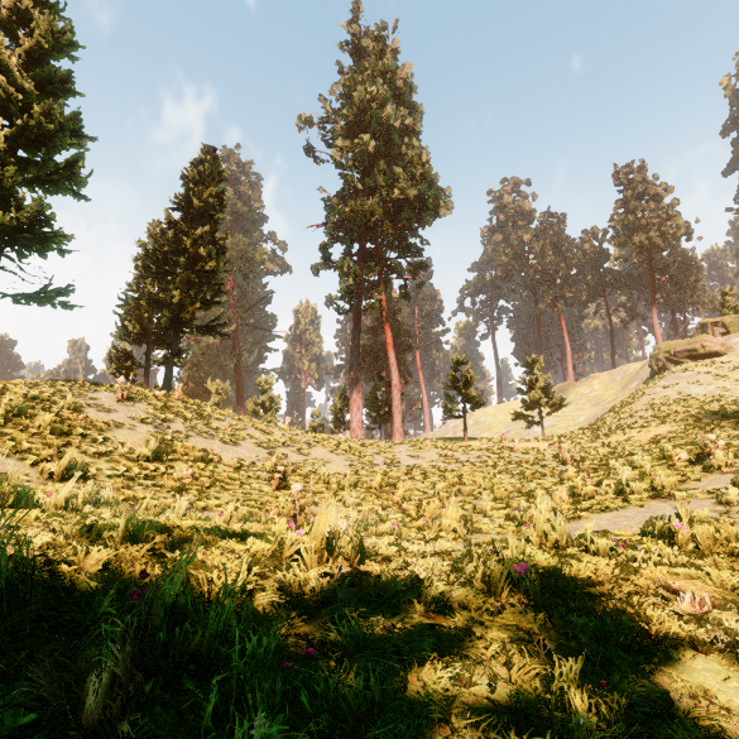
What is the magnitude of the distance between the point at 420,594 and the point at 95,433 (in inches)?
442

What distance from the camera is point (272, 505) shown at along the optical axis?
10294 millimetres

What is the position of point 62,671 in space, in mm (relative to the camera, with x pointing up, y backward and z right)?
(-1169, -1605, -1187)

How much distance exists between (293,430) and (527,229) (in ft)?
205

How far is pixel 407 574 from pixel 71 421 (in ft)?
36.6

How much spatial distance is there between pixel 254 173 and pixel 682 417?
78675mm

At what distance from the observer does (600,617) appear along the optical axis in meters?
2.77

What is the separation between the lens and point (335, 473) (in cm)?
1420

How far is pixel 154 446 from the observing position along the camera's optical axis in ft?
37.7

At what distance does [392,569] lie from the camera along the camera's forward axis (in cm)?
341

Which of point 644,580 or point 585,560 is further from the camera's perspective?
point 585,560

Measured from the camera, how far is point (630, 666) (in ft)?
7.46

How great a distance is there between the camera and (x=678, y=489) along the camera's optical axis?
24.9ft

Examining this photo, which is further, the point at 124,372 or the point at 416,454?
the point at 124,372

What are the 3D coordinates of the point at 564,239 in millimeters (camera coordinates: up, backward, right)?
(21793, -66600, 32568)

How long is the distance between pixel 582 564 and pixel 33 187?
19645 mm

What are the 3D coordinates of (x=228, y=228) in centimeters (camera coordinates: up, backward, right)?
(2718, -7854, -2708)

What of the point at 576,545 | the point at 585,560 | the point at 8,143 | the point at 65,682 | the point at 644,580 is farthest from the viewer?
the point at 8,143

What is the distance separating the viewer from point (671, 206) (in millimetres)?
56429

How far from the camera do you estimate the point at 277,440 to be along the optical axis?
53.9 ft

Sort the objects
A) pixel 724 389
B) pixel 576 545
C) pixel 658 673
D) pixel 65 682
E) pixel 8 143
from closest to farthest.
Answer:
pixel 65 682
pixel 658 673
pixel 576 545
pixel 8 143
pixel 724 389

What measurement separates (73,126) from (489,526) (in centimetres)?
2019
